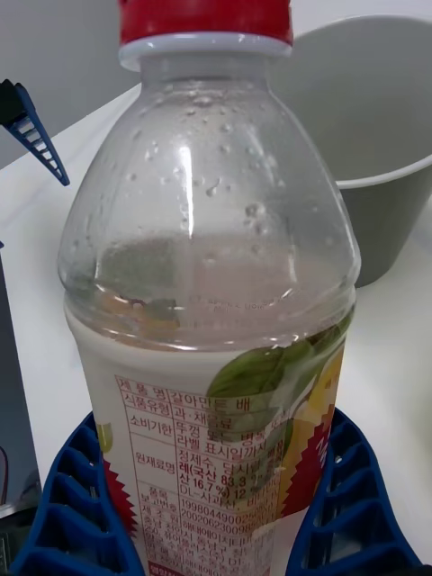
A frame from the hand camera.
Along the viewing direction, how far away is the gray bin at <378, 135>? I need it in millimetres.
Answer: Its depth is about 399 millimetres.
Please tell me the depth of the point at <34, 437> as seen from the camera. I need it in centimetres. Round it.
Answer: Roughly 47 centimetres.
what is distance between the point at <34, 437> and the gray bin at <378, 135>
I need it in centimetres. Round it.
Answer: About 57 centimetres.
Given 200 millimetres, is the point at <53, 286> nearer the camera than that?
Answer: Nope.
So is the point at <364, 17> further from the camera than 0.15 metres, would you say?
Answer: Yep.
